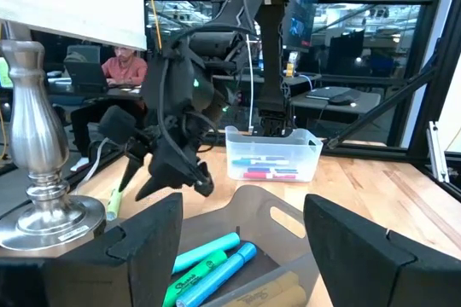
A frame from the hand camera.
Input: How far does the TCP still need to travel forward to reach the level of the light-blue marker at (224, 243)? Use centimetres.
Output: 19 cm
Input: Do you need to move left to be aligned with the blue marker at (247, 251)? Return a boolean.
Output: false
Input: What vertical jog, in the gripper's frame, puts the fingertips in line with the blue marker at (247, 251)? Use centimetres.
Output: down: 17 cm
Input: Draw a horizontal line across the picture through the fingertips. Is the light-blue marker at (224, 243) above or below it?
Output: below
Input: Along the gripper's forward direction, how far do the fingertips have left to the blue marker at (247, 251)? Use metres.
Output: 0.18 m
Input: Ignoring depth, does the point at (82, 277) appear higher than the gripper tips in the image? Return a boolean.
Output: false
